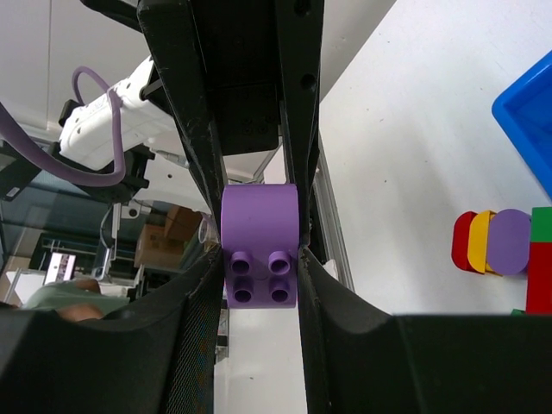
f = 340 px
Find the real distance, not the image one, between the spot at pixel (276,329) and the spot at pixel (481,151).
It comes to 52.5 centimetres.
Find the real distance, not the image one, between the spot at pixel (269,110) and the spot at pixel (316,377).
It comes to 15.6 centimetres.
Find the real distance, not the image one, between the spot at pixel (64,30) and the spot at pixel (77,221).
It comes to 462.4 centimetres.
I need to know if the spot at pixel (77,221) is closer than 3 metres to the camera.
No
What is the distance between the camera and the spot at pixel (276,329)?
It's roughly 72.7 centimetres from the lens.
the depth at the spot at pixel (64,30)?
Roughly 64.1 centimetres.
